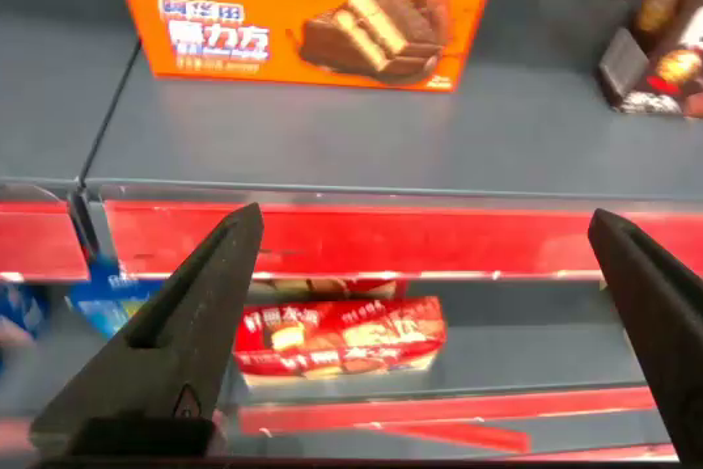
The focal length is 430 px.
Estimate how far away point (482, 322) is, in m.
0.624
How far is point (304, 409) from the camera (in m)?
0.531
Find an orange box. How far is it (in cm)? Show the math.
Position in the image: (367, 42)
Opposite edges: (143, 44), (470, 44)
Apparent size = 470 − 143 = 327 px
Physical size ≈ 17.4 cm
Distance = focal length × physical size ÷ apparent size = 430 × 17.4 ÷ 327 = 22.9 cm
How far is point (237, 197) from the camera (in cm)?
20.3
